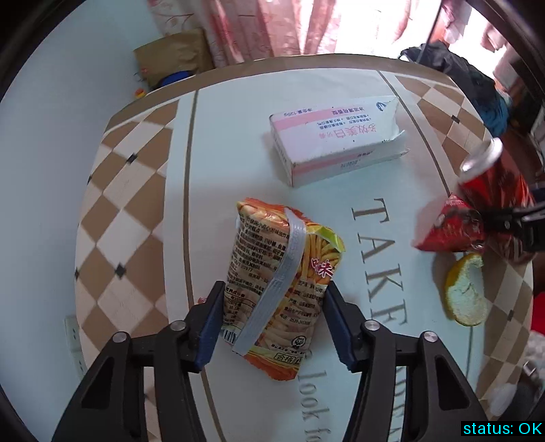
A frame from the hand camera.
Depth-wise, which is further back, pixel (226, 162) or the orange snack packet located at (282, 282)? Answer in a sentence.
Pixel (226, 162) is farther.

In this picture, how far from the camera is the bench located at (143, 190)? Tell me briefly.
Looks like 16.3 cm.

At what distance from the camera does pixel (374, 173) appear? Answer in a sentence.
The camera is 14.3 cm from pixel (374, 173).

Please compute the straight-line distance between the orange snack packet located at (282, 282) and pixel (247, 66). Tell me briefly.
About 24.7 cm apart.

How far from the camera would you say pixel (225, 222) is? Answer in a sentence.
The depth is 14.6 cm.

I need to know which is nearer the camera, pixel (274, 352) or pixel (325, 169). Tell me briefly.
Pixel (274, 352), by the look of it.

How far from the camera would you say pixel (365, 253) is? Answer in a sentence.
The depth is 13.0 cm.

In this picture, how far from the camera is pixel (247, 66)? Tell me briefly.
19.6 cm.

